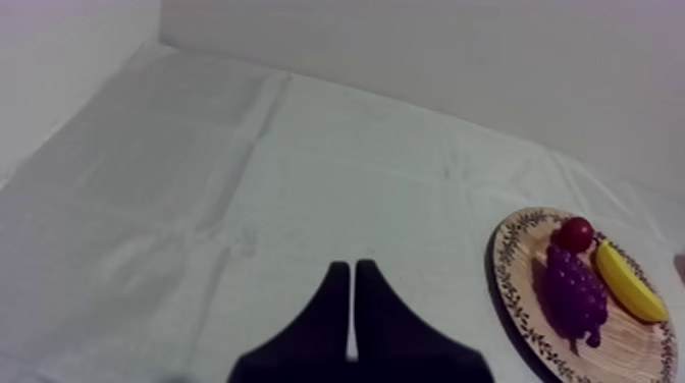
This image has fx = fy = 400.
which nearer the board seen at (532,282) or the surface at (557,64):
the board seen at (532,282)
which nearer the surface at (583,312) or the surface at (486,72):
the surface at (583,312)
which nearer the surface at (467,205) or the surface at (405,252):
the surface at (405,252)
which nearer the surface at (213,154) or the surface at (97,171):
the surface at (97,171)
